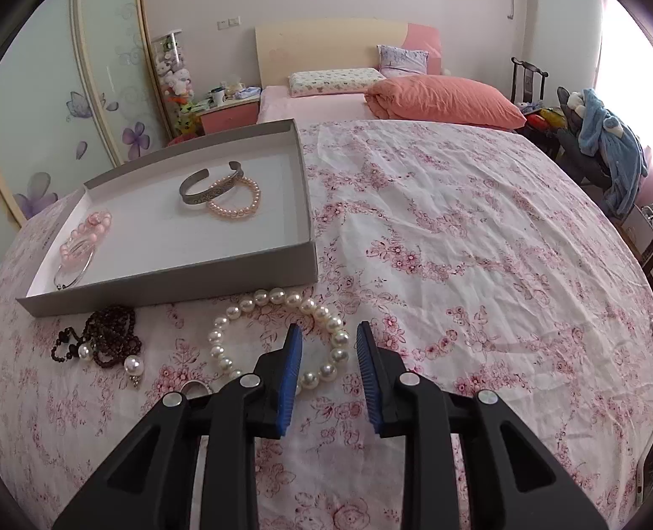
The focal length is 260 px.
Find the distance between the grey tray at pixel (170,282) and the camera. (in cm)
Approximately 13.1 cm.

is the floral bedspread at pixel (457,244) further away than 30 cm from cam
No

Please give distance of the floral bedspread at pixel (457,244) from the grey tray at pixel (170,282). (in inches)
Approximately 7.5 in.

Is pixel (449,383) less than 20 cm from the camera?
Yes

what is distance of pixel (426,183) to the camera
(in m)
Its depth is about 0.222 m.

